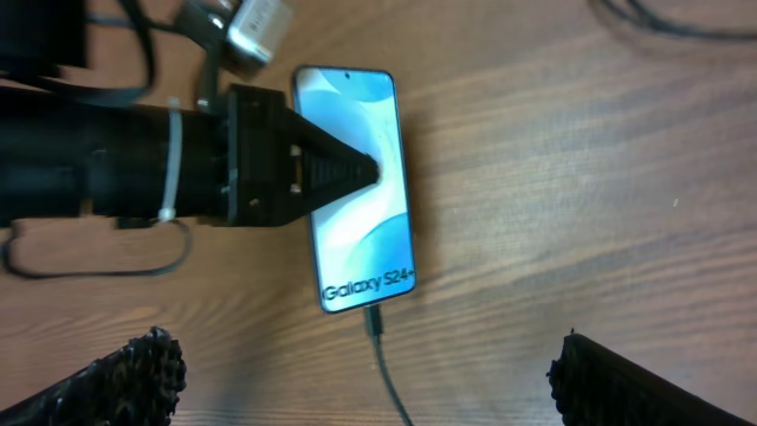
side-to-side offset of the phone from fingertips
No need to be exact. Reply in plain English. Around 2 cm to the left.
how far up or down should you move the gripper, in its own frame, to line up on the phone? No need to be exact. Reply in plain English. Looks like 4 cm up.
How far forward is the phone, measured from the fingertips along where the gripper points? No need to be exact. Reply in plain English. Looks like 18 cm.
